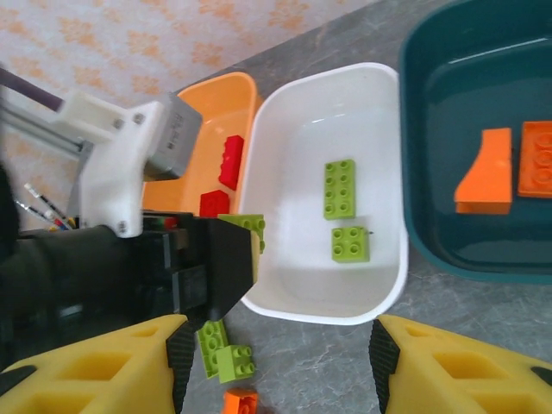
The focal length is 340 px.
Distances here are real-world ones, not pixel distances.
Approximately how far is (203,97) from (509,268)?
40.5 centimetres

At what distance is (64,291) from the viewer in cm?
13.4

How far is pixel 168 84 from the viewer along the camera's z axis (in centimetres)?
58.8

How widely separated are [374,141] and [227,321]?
0.854 ft

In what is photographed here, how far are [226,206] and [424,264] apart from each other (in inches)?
9.51

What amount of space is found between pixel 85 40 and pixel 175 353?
1.886 ft

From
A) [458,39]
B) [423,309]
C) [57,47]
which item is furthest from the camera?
[57,47]

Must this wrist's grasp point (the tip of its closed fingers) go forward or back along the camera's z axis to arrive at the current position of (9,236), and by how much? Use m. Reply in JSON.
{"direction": "forward", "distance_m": 0.021}

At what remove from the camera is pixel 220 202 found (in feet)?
1.39

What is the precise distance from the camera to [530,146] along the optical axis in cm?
27.7

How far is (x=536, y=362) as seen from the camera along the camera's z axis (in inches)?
2.56

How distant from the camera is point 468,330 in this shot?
26.9 centimetres

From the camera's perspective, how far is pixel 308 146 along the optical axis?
40.4 centimetres

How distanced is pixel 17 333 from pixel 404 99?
0.30 meters

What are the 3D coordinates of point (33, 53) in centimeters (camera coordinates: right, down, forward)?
(-39.2, -23.9, 53.1)

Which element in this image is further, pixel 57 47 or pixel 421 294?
pixel 57 47

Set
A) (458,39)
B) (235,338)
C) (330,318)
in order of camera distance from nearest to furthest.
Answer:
(330,318)
(458,39)
(235,338)

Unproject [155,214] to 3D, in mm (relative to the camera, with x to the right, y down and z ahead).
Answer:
(-64, 5, 174)

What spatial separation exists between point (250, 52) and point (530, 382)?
53.6cm

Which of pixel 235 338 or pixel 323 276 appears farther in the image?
pixel 235 338

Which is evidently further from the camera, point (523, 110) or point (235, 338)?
point (235, 338)

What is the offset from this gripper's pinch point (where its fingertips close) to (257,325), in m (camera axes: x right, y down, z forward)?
(-0.024, 0.096, 0.271)

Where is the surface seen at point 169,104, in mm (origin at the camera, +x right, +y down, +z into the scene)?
(-57, -51, 173)

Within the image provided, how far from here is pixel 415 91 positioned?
32.9 centimetres

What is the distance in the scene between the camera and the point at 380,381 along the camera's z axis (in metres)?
0.09

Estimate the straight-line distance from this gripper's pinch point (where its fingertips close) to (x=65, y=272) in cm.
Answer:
9.8

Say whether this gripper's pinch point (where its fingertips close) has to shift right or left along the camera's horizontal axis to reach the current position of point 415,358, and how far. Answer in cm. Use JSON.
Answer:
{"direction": "right", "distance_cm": 2.7}
